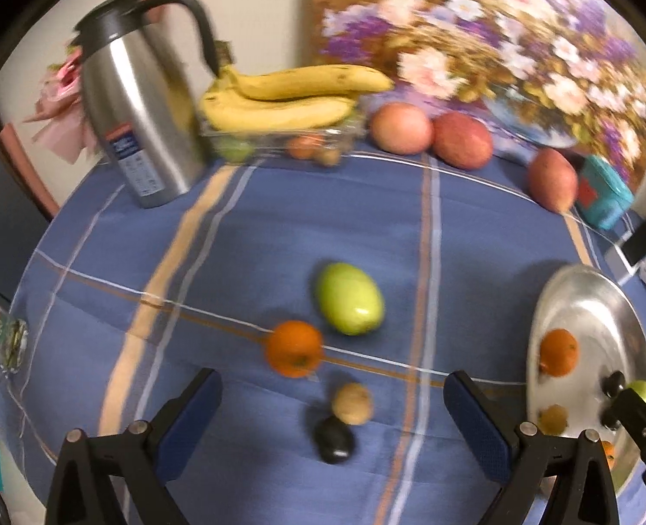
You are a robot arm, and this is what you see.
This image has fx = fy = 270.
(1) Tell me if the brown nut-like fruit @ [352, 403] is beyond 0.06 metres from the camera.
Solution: Yes
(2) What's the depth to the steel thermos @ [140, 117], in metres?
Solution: 0.189
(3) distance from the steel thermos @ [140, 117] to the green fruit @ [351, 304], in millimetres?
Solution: 266
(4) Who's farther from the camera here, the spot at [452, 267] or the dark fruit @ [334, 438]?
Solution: spot at [452, 267]
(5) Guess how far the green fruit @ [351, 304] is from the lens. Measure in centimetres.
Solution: 15.8
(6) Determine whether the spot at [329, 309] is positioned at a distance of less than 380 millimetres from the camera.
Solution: Yes
